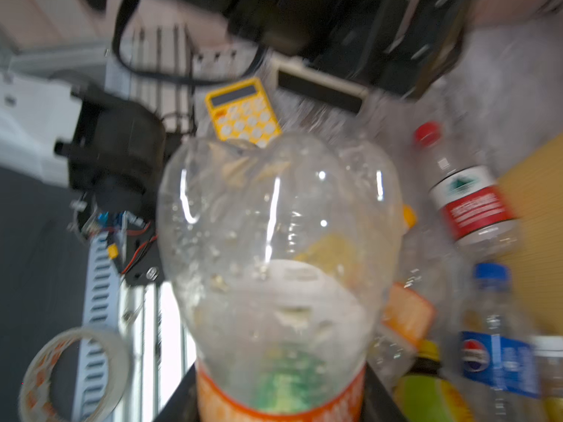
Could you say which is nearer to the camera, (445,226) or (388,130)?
(445,226)

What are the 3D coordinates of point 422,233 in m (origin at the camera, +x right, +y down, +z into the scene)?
(0.187, 0.028, 0.333)

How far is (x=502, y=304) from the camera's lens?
0.269m

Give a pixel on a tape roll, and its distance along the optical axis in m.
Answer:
[73,380], 0.270 m

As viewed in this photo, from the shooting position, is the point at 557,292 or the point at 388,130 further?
the point at 388,130

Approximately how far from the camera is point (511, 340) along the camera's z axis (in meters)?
0.238

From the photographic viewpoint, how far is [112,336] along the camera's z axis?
275 millimetres

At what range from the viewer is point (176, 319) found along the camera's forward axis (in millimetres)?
289

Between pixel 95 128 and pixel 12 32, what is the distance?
1.400 ft

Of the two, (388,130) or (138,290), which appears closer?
(138,290)

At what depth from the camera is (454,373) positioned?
269 mm

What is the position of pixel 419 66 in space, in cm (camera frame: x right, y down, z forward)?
(6.9, -6.9, 12.6)

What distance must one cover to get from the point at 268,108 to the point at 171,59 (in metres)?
0.207

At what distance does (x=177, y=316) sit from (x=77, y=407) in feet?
0.413

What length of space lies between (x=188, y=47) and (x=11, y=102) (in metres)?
0.348

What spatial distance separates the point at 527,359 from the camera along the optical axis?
23.3 cm

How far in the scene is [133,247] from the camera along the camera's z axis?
0.313m

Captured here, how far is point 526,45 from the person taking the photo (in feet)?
1.502
